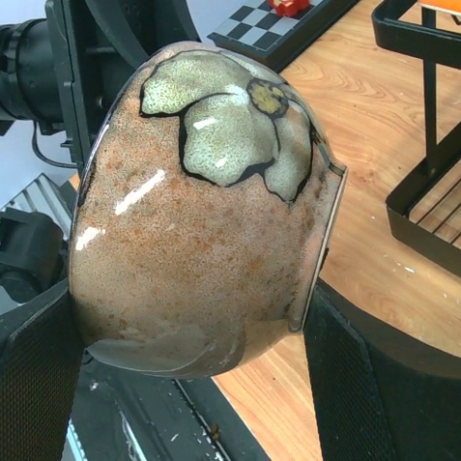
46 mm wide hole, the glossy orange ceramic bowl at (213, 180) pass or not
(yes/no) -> no
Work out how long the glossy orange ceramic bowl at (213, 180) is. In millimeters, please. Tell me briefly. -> Roughly 105 mm at its longest.
